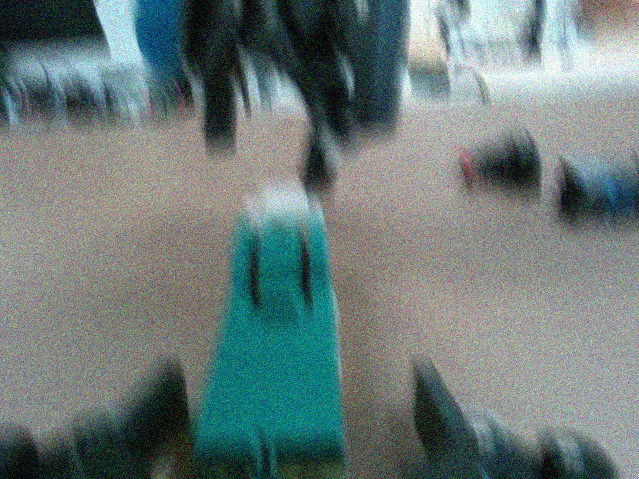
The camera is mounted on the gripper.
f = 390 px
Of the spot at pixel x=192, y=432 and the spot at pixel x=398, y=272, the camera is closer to the spot at pixel x=192, y=432.
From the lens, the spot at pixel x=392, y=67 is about 192 mm away.
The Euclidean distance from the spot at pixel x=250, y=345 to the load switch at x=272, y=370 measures 15 mm.
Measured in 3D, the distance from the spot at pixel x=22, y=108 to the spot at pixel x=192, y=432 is 748 mm.
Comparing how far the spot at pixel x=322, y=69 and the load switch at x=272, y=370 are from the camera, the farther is the spot at pixel x=322, y=69.
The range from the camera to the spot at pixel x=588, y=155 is 387 mm.
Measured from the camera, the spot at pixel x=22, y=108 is 652 mm away.
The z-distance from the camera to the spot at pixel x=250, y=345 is 138 mm.
